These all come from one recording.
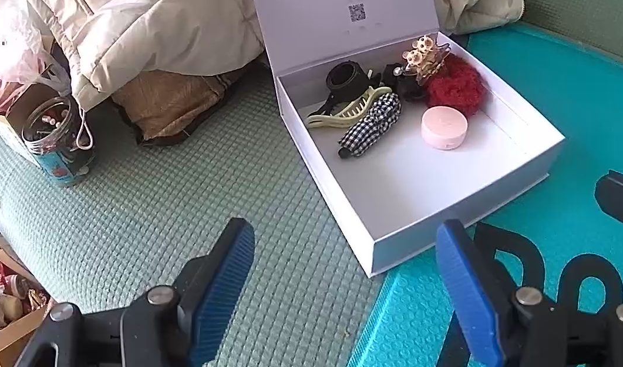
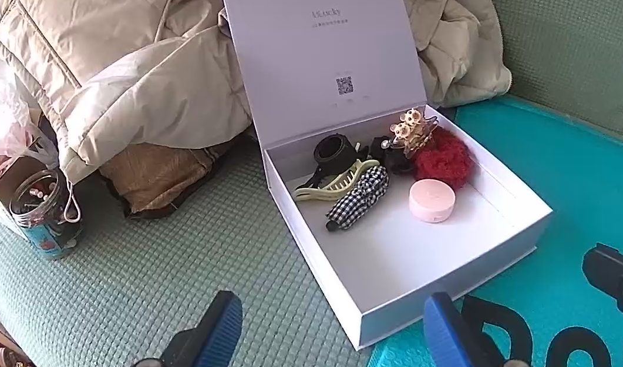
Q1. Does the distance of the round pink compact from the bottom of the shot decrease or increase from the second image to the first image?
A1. increase

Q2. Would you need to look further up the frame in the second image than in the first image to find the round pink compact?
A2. no

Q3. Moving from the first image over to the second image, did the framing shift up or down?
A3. up

